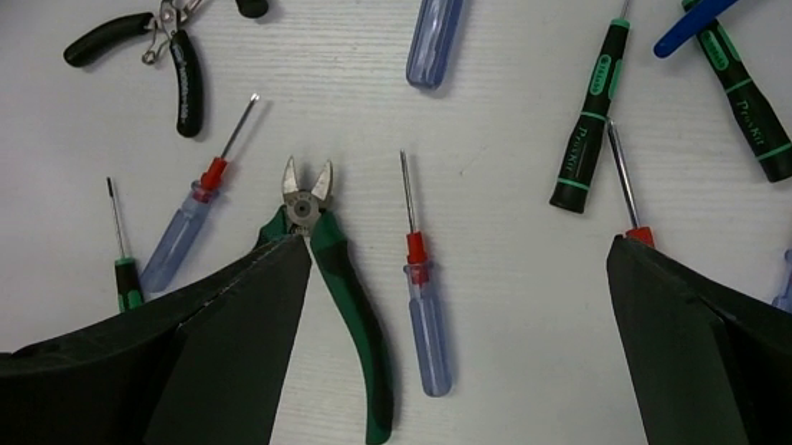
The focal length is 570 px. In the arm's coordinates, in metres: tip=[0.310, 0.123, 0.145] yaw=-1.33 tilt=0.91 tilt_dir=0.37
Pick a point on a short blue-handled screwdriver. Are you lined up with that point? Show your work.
Short blue-handled screwdriver: at (426, 330)
Spot straight below the gripper: (506, 221)
Gap right in the picture ≈ -0.040 m
Gap up in the picture ≈ -0.055 m
Picture right, in the arm's axes = (cos(yaw), sin(yaw)) = (cos(-1.33), sin(-1.33)) = (0.238, -0.971)
Picture up, in the arm's axes = (-sin(yaw), cos(yaw)) = (0.971, 0.238)
Move = gap right × picture right + gap up × picture up = -0.040 × (0.238, -0.971) + (-0.055) × (0.971, 0.238) = (-0.063, 0.026) m
Target = tip + move = (0.310, 0.123) + (-0.063, 0.026) = (0.247, 0.149) m
Length of the move = √((-0.063)² + 0.026²) = 0.068 m
Lined up (within 0.02 m)? 0.068 ≥ 0.02, so no
